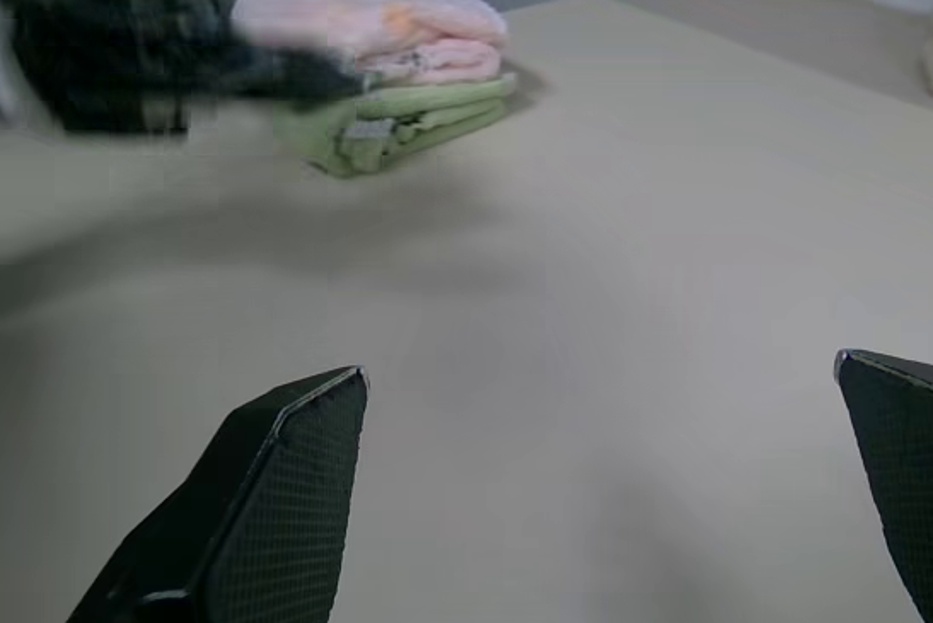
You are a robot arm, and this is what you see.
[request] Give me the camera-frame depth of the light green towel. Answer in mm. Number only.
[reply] 421
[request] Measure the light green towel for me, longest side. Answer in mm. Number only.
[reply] 151
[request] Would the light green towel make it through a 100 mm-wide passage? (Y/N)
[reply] Y
